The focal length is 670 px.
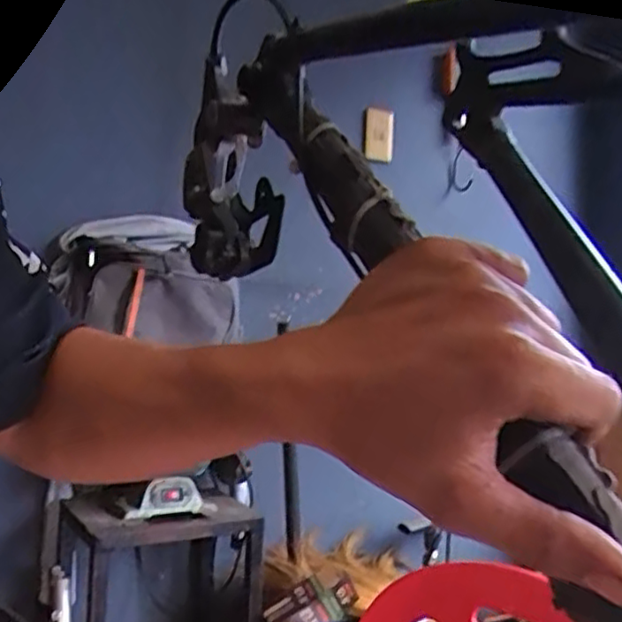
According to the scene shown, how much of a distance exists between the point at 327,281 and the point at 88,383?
102.1 cm

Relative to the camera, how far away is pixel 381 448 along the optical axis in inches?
9.76

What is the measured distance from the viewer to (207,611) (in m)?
1.293

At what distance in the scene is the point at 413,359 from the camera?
24.3 centimetres

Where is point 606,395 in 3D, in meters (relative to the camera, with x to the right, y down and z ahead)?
(0.107, 0.031, 0.242)

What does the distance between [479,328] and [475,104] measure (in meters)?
0.290

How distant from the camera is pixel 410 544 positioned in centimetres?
148.2

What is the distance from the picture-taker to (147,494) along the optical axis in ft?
3.707

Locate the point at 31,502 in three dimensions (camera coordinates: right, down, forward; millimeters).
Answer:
(-513, 351, 1221)

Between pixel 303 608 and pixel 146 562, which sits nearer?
pixel 303 608

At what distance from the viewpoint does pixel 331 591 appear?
1.160 meters

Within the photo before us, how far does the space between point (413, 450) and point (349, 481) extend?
49.78 inches

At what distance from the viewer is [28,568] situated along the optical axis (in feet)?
3.914

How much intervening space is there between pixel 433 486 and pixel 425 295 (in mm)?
71

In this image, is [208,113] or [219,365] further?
[208,113]

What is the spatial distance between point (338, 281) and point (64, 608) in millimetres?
773

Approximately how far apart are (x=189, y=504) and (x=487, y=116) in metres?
0.899

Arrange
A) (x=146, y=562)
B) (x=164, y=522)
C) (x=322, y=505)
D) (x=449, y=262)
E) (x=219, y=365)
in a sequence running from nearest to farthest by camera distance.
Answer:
(x=449, y=262) < (x=219, y=365) < (x=164, y=522) < (x=146, y=562) < (x=322, y=505)

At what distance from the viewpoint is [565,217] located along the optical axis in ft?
1.307

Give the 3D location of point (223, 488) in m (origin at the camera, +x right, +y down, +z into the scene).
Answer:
(-0.175, 0.353, 1.326)

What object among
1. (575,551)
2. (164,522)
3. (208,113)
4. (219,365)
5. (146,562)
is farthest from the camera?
(146,562)

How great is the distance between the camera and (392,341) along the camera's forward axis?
253mm

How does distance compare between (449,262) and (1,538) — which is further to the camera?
(1,538)
